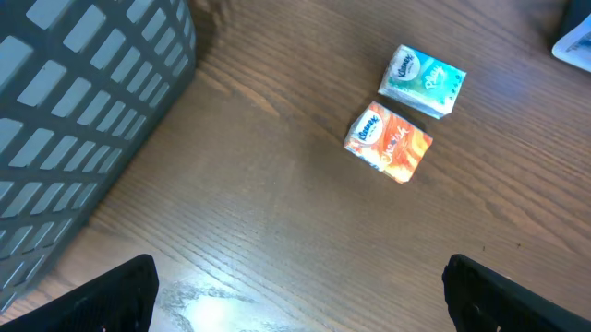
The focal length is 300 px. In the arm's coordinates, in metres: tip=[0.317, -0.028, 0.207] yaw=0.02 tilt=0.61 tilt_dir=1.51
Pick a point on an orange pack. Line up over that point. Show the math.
Orange pack: pixel (384, 141)
Going straight down, the gripper lands at: (284, 231)
Offset right in the picture: about 0.098 m
Offset up in the picture: about 0.091 m
Picture right, in the arm's axes = (cos(yaw), sin(yaw)) = (cos(0.02), sin(0.02)) = (1.000, 0.020)
Picture up, in the arm's axes = (-sin(yaw), cos(yaw)) = (-0.020, 1.000)
Move = offset right * picture right + offset up * picture up = 0.098 * (1.000, 0.020) + 0.091 * (-0.020, 1.000) = (0.096, 0.093) m
Goal = tip + move = (0.317, -0.028) + (0.096, 0.093) = (0.413, 0.065) m
Length of the move = sqrt(0.096^2 + 0.093^2) = 0.134 m
Lined up to begin with (within 0.02 m)? 0.134 >= 0.02, so no
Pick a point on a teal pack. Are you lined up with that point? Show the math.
Teal pack: pixel (421, 82)
Going straight down, the gripper lands at: (284, 231)
Offset right in the picture: about 0.137 m
Offset up in the picture: about 0.153 m
Picture right, in the arm's axes = (cos(yaw), sin(yaw)) = (cos(0.02), sin(0.02)) = (1.000, 0.020)
Picture up, in the arm's axes = (-sin(yaw), cos(yaw)) = (-0.020, 1.000)
Move = offset right * picture right + offset up * picture up = 0.137 * (1.000, 0.020) + 0.153 * (-0.020, 1.000) = (0.134, 0.156) m
Goal = tip + move = (0.317, -0.028) + (0.134, 0.156) = (0.451, 0.128) m
Length of the move = sqrt(0.134^2 + 0.156^2) = 0.206 m
Lined up (within 0.02 m)? 0.206 >= 0.02, so no
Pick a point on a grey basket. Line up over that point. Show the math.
Grey basket: pixel (97, 54)
Going straight down, the gripper lands at: (284, 231)
Offset right in the picture: about -0.116 m
Offset up in the picture: about 0.110 m
Picture right, in the arm's axes = (cos(yaw), sin(yaw)) = (cos(0.02), sin(0.02)) = (1.000, 0.020)
Picture up, in the arm's axes = (-sin(yaw), cos(yaw)) = (-0.020, 1.000)
Move = offset right * picture right + offset up * picture up = -0.116 * (1.000, 0.020) + 0.110 * (-0.020, 1.000) = (-0.118, 0.108) m
Goal = tip + move = (0.317, -0.028) + (-0.118, 0.108) = (0.199, 0.080) m
Length of the move = sqrt((-0.118)^2 + 0.108^2) = 0.160 m
Lined up to begin with (within 0.02 m)? 0.160 >= 0.02, so no
